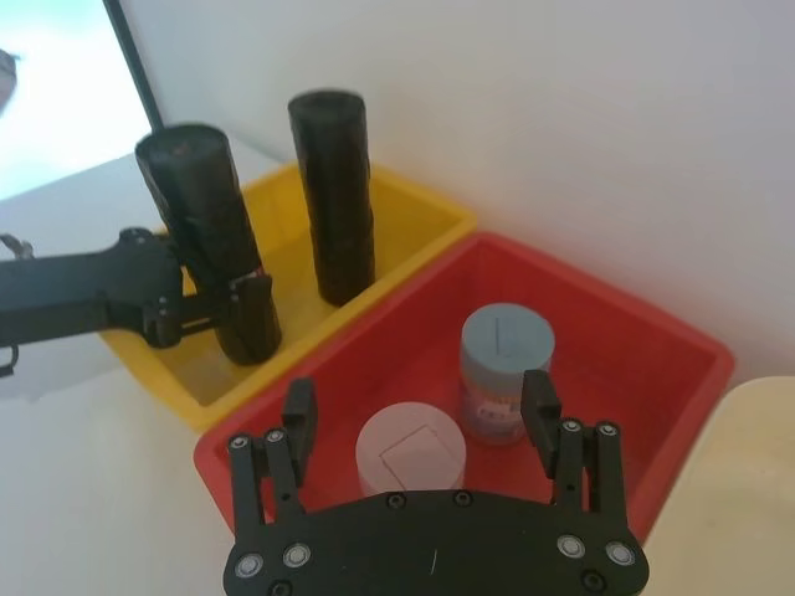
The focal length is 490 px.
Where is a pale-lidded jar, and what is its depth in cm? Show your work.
Location: (411, 458)
Edge pixels: (356, 451), (465, 442)
Apparent size = sqrt((465 - 356)^2 + (451 - 442)^2) = 109 px
Physical size ≈ 4.8 cm
Distance from the camera = focal length * physical size / apparent size = 490 * 4.8 / 109 = 21.6 cm
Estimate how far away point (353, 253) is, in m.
0.345
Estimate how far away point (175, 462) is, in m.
0.305
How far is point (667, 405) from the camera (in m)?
0.299
